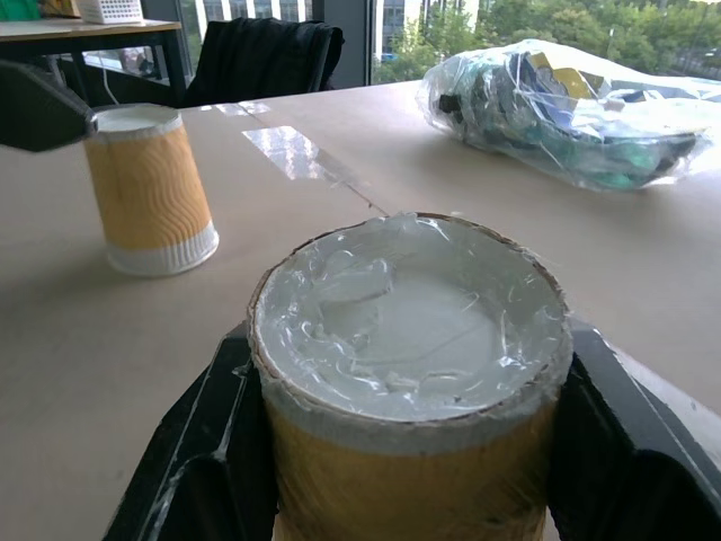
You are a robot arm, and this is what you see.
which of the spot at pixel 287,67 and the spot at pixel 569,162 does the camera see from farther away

the spot at pixel 287,67

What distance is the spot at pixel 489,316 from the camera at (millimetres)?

74 mm

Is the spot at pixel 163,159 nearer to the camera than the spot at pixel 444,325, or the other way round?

the spot at pixel 444,325

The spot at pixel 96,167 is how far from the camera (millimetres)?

244 mm

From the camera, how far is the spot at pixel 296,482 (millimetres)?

66 mm

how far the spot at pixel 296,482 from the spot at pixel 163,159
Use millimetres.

219 mm

